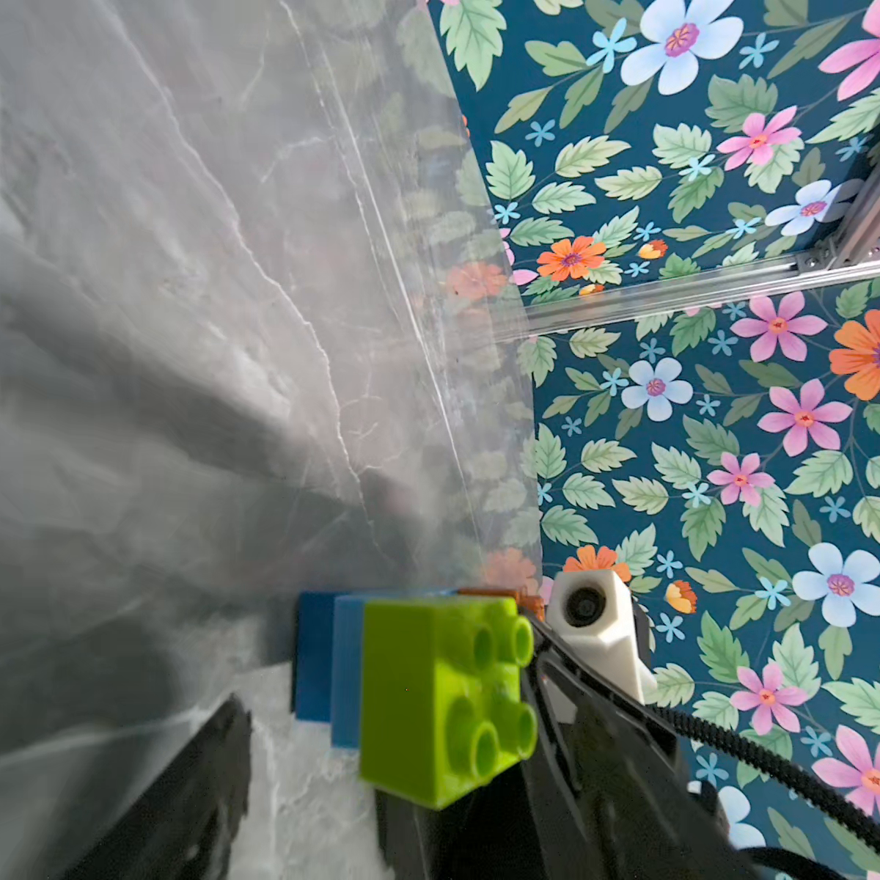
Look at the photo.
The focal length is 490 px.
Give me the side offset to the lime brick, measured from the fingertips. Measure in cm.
Right 0.4 cm
